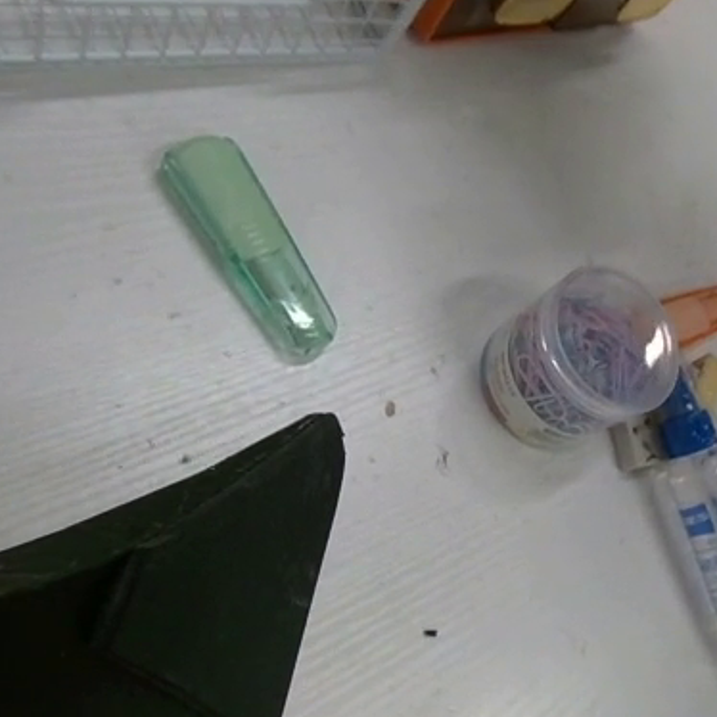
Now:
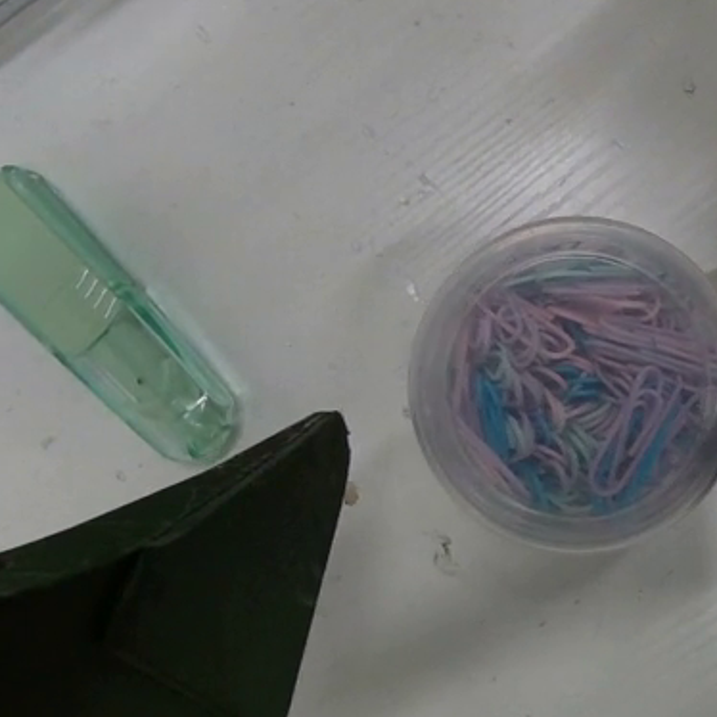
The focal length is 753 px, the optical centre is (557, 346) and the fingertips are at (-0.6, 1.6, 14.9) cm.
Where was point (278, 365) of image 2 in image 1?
[360, 318]
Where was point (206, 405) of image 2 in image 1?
[313, 324]
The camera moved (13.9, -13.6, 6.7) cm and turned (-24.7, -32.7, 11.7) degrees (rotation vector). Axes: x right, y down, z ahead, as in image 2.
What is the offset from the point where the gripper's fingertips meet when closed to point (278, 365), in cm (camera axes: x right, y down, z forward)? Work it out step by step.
Match in image 1: (360, 318)
Lens distortion: small
Without the rotation = (360, 318) rotated by (24.7, 32.7, -11.7) degrees = (769, -46)
Shift in x = 769 − 278 = 491 px
Pixels from centre = 769 − 557 = 212 px
Depth = (focal length × move right − pixels from centre × move ahead) / shift = (753 × 13.9 − 212 × 6.7) / 491 = (10466.7 − 1420.4) / 491 = 9046.3 / 491 = 18.4 cm
Right of the camera = (x − centre x) × depth / focal length = (278 − 557) × 18.4 / 753 = -6.8 cm
Down from the camera = (y − centre y) × depth / focal length = (365 − 346) × 18.4 / 753 = 0.5 cm
Offset = (right, down, depth) − fingertips = (-6.8, 0.5, 18.4) − (-0.6, 1.6, 14.9) = (-6.2, -1.1, 3.5) cm
Between the fingers? no
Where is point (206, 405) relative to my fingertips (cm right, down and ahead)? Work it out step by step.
Match in image 1: (313, 324)
Lens distortion: small
Without the rotation = (313, 324) rotated by (24.7, 32.7, -11.7) degrees = (720, -21)
Shift in x = 720 − 206 = 514 px
Pixels from centre = 720 − 557 = 163 px
Depth = (focal length × move right − pixels from centre × move ahead) / shift = (753 × 13.9 − 163 × 6.7) / 514 = (10466.7 − 1092.1) / 514 = 9374.6 / 514 = 18.2 cm
Right of the camera = (x − centre x) × depth / focal length = (206 − 557) × 18.2 / 753 = -8.5 cm
Down from the camera = (y − centre y) × depth / focal length = (405 − 346) × 18.2 / 753 = 1.4 cm
Offset = (right, down, depth) − fingertips = (-8.5, 1.4, 18.2) − (-0.6, 1.6, 14.9) = (-7.9, -0.2, 3.3) cm
Between the fingers? no
